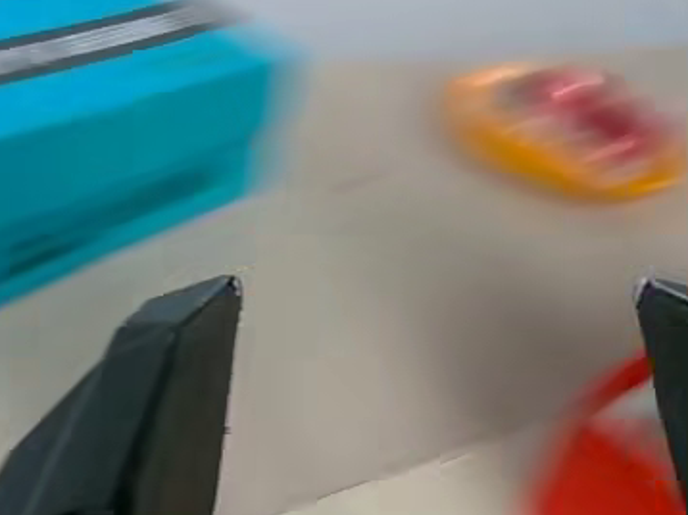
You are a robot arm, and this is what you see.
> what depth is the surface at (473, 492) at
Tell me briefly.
The distance between the lens and the surface at (473, 492) is 12.4 inches.
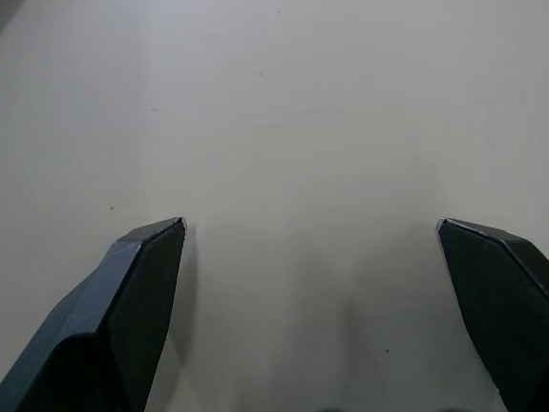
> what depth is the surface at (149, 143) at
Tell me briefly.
The distance between the lens and the surface at (149, 143) is 4.9 inches.
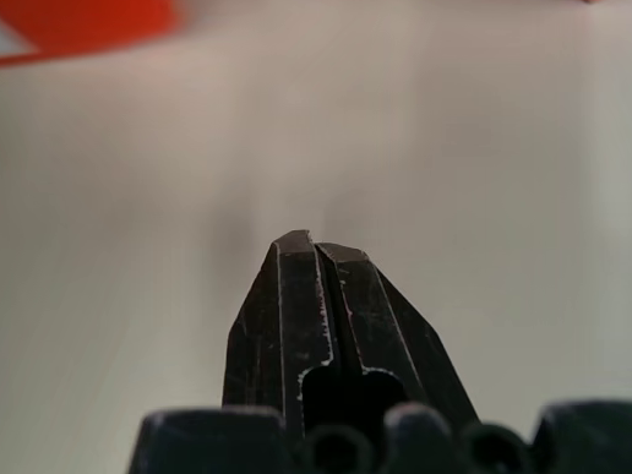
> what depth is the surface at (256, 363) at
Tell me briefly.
The distance between the lens and the surface at (256, 363) is 2.5 inches.
